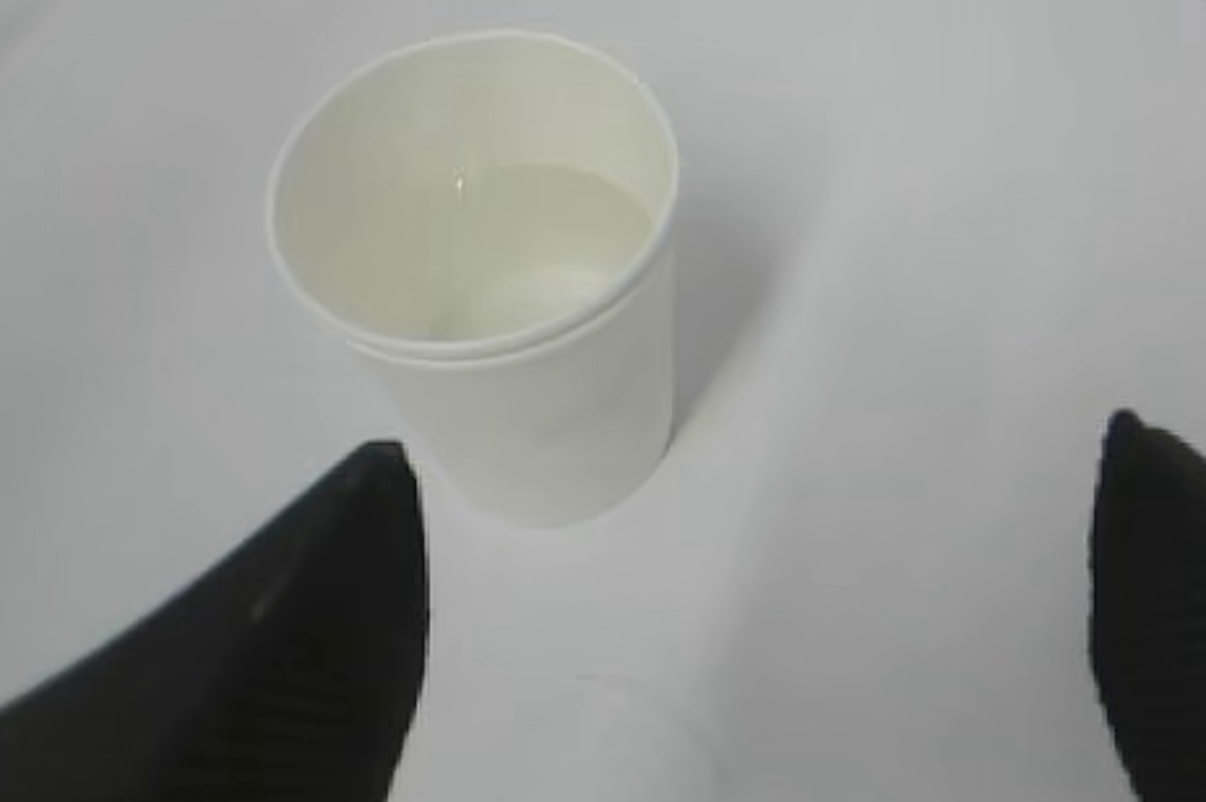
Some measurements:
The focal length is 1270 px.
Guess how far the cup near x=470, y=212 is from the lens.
28.8 centimeters

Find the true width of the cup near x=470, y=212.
6.8 centimeters

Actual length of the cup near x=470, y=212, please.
9.7 centimeters

